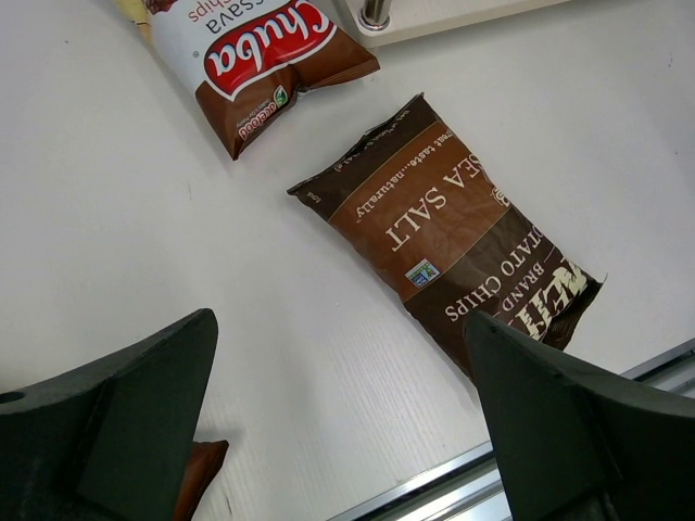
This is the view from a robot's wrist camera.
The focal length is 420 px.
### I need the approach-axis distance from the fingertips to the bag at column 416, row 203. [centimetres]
Around 18.7 cm to go.

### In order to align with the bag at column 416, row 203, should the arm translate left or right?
right

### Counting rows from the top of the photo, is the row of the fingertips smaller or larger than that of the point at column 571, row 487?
The row number is smaller for the fingertips.

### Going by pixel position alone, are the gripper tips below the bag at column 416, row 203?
Yes.

